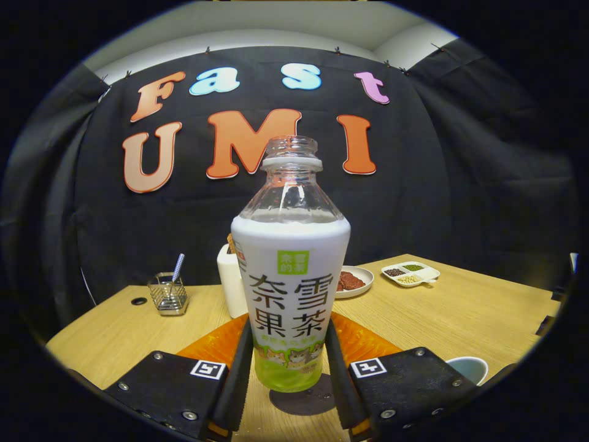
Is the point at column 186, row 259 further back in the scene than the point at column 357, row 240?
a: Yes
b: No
b
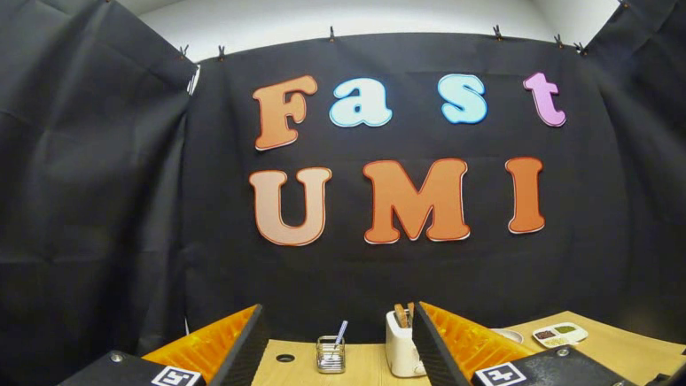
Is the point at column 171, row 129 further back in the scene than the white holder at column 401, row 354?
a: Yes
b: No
a
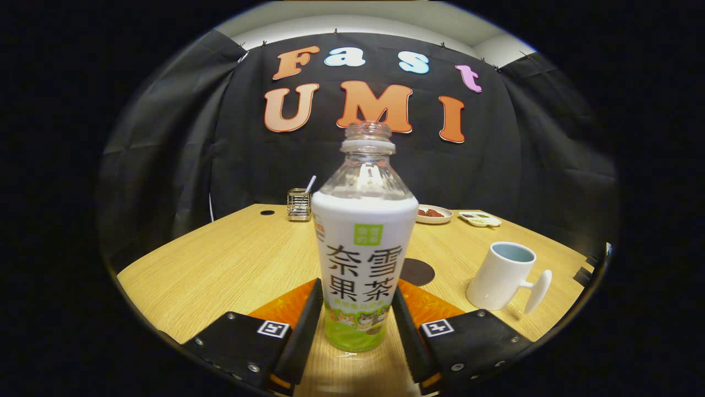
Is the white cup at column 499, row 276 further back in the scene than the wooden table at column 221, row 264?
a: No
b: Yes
a
